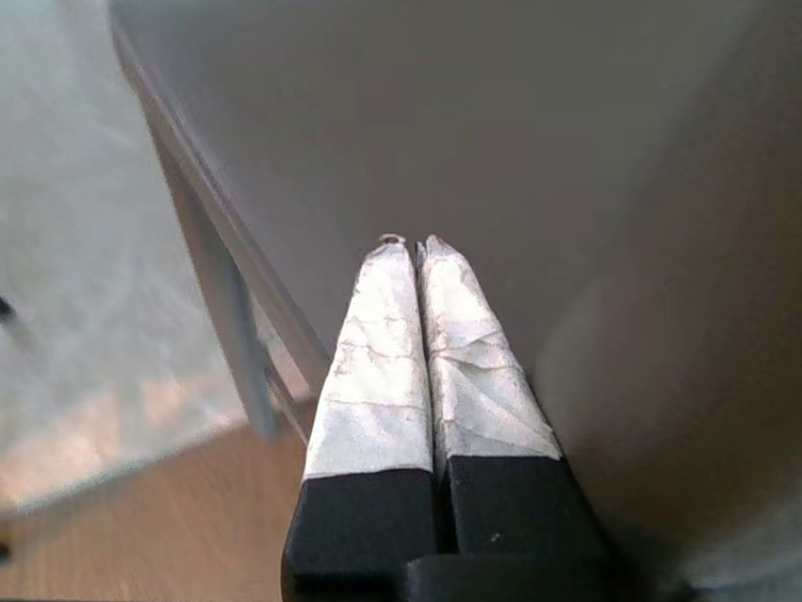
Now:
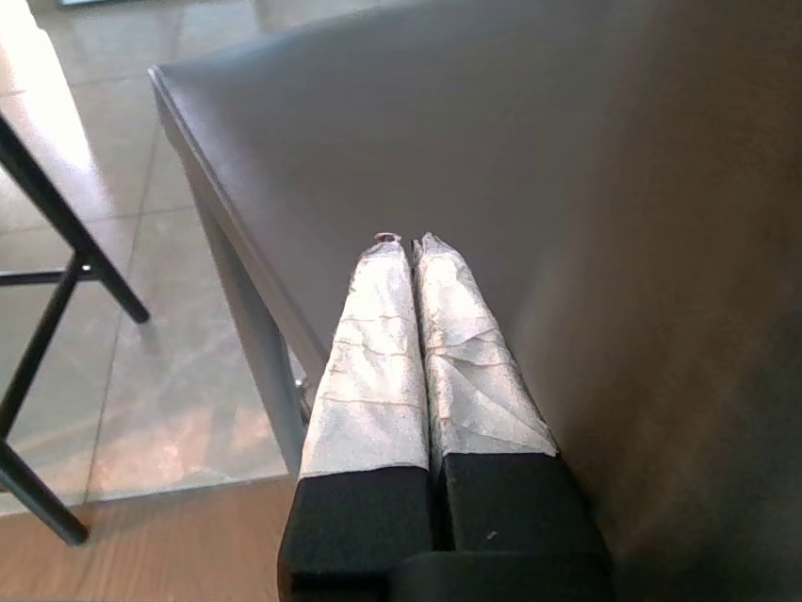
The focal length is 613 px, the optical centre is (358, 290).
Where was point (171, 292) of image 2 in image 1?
[31, 278]
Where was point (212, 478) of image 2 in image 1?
[133, 458]
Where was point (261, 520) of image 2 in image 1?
[197, 483]
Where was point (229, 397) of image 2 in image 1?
[129, 373]
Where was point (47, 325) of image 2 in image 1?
out of view
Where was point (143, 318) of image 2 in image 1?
[5, 312]
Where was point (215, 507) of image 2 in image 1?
[145, 484]
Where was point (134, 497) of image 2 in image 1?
[52, 499]
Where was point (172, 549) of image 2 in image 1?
[111, 538]
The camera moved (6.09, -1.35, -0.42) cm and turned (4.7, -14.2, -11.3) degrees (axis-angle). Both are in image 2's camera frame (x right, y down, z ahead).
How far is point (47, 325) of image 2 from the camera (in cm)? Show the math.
Same point in image 1: out of view, so can't triangulate
Estimated depth ~ 77.1 cm
